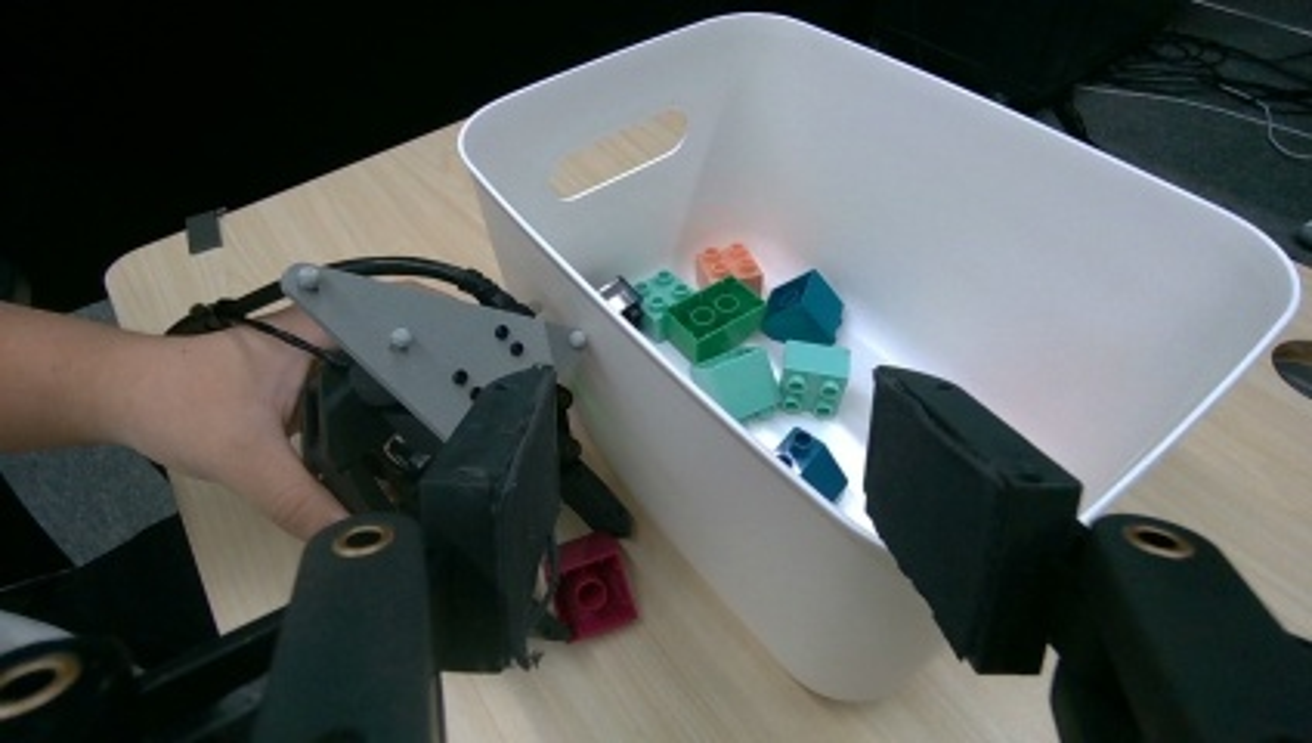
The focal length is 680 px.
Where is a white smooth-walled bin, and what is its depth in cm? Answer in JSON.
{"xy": [1041, 277], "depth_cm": 27.9}
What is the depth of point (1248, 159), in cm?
153.3
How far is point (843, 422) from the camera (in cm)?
34.1
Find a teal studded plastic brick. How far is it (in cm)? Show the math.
Location: (734, 376)
Opposite edges: (726, 355), (747, 420)
Span in pixels = √((747 - 726)² + (420 - 355)²) = 68 px
Real span ≈ 3.4 cm
Distance from the camera = focal length × real span / span in pixels = 680 × 3.4 / 68 = 34.0 cm
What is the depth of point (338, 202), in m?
0.491
